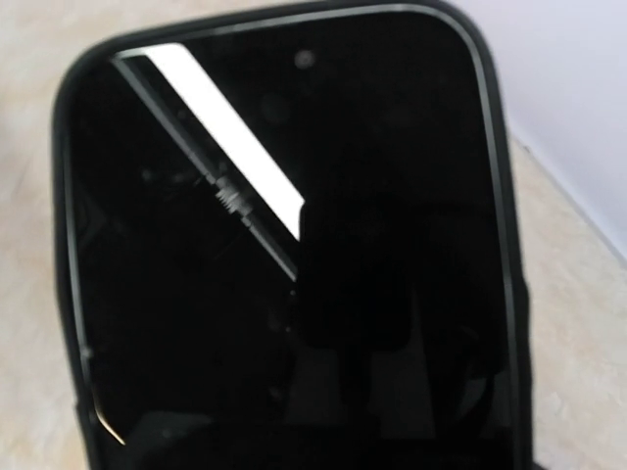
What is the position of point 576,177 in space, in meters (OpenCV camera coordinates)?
(0.299, -0.064, 0.516)

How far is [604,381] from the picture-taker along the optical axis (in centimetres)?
38.0

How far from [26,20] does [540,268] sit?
0.523 meters

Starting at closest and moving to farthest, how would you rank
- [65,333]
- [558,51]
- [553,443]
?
[65,333], [553,443], [558,51]

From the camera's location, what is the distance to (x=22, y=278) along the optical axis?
284mm

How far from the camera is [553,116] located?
51.2 cm

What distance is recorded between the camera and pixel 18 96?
35.6 cm

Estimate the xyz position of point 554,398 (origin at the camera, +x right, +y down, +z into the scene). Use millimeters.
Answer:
(192, 127, 355)

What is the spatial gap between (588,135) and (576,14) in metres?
0.128

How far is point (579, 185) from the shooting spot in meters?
0.517

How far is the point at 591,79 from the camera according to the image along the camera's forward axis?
1.519 feet

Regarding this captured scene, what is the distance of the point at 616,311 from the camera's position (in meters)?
0.431

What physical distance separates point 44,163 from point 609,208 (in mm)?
545

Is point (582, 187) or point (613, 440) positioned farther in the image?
point (582, 187)

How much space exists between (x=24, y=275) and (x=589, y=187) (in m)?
0.541

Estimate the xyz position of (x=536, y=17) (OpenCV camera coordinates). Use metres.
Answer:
(0.243, -0.233, 0.481)

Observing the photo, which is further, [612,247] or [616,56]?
[612,247]

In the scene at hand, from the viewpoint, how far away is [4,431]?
235 millimetres

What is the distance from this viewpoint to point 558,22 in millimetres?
465

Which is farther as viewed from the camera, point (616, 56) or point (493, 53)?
point (493, 53)

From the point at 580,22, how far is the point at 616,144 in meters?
0.131

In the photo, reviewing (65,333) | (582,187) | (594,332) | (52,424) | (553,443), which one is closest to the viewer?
(52,424)

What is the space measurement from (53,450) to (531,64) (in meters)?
0.558
